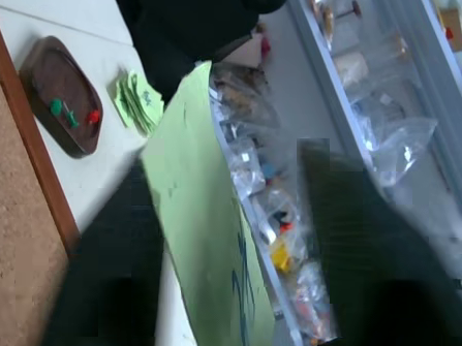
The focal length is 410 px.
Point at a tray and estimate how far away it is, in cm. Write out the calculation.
Position in the image: (62, 97)
Opposite edges: (30, 49), (95, 148)
Size in pixels = √((95 − 30)² + (148 − 49)²) = 118 px
Real size ≈ 9.4 cm
Distance = focal length × real size / size in pixels = 410 × 9.4 / 118 = 32.7 cm
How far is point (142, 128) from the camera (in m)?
0.507
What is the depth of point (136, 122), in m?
0.499
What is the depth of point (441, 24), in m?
1.399
